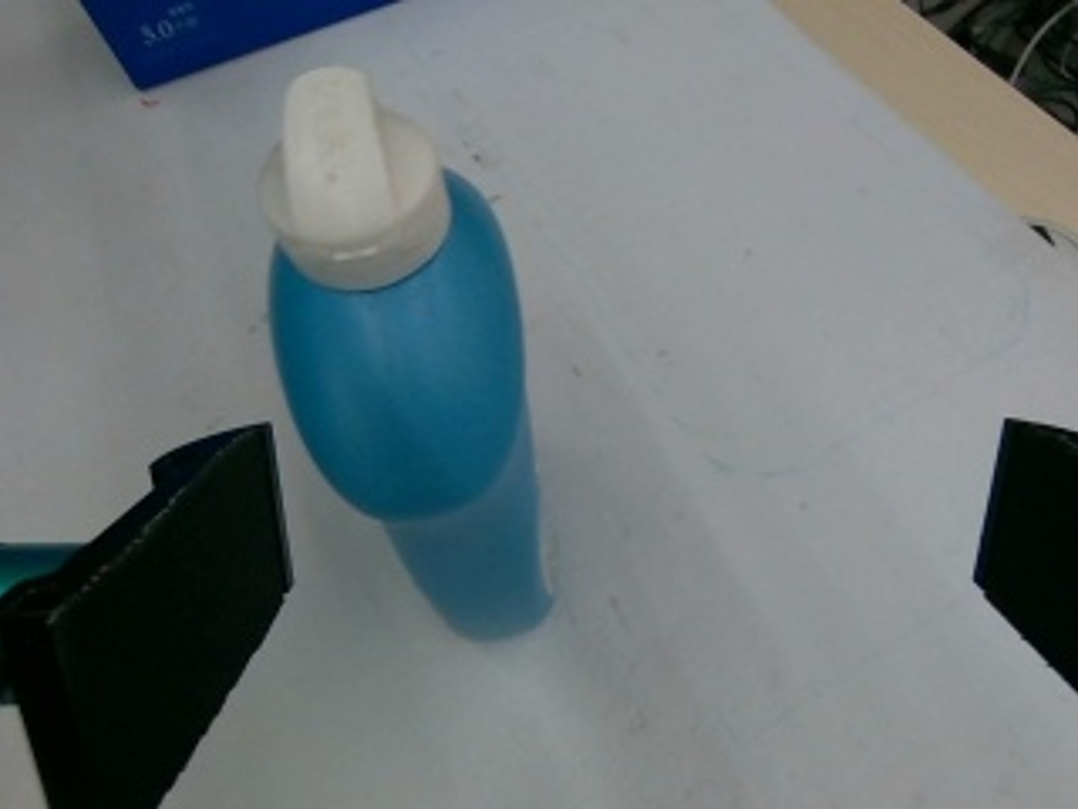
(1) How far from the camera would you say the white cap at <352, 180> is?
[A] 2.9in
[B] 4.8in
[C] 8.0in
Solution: B
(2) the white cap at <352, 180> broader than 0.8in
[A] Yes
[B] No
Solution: A
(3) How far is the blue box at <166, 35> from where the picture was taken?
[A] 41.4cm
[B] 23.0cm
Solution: A
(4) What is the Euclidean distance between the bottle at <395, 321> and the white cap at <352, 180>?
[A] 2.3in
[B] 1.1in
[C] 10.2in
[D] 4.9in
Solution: B
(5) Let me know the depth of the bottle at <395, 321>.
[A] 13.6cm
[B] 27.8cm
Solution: A
